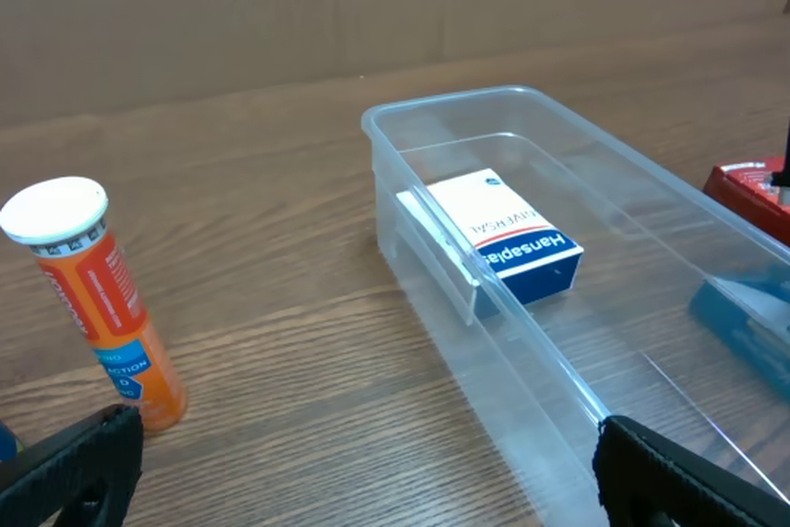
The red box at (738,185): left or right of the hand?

right

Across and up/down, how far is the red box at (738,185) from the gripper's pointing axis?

right: 295 mm and down: 35 mm

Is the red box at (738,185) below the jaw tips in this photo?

no

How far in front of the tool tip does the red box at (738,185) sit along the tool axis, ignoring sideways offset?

295 mm

